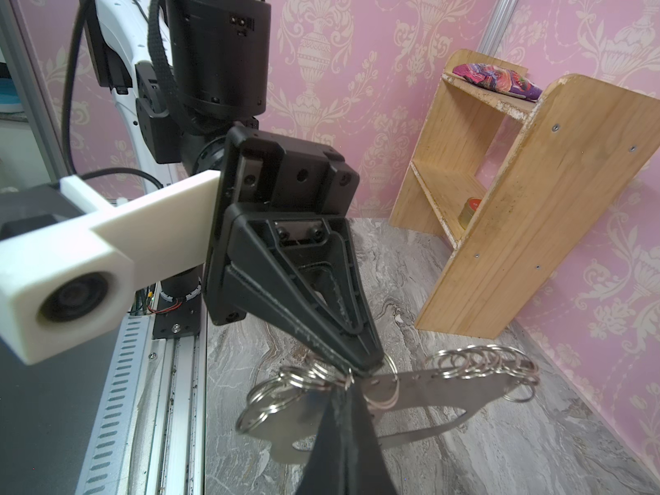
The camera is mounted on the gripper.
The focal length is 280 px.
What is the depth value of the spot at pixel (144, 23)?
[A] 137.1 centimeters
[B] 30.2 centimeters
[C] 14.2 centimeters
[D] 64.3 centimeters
B
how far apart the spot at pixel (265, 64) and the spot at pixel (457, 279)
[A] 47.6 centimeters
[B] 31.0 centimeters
A
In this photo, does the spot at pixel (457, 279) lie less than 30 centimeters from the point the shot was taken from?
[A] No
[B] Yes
A
